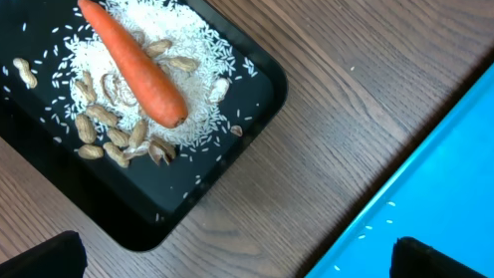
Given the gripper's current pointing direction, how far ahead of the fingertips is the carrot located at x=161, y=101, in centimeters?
15.3 centimeters
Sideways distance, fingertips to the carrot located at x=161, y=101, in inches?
Left by 2.2 inches
